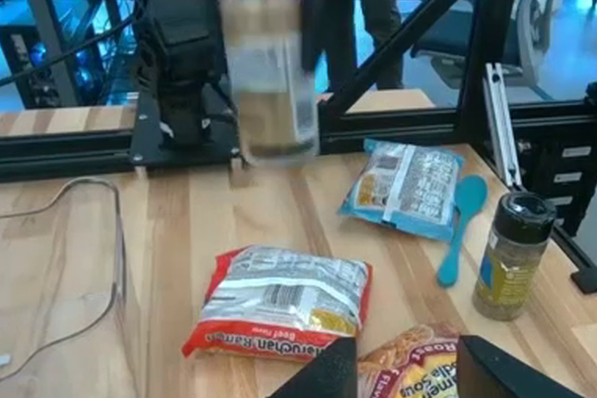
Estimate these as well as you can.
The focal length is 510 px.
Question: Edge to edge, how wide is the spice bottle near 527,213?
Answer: 0.043 meters.

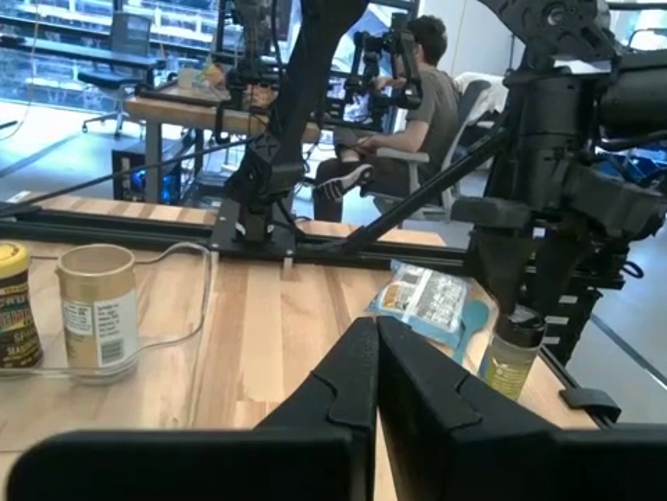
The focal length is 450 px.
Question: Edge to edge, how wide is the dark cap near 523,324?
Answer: 0.042 meters.

